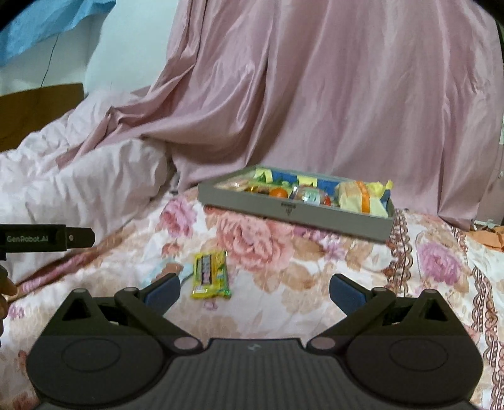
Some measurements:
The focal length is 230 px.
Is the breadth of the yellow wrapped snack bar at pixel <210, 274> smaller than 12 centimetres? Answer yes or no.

Yes

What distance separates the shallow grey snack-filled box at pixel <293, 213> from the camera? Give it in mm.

Depth: 357 millimetres.

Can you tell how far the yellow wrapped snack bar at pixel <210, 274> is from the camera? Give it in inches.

13.5 inches.

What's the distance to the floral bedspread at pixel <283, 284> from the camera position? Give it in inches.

Somewhere near 13.2 inches.

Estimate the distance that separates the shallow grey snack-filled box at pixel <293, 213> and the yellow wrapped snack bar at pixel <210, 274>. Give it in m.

About 0.157 metres.

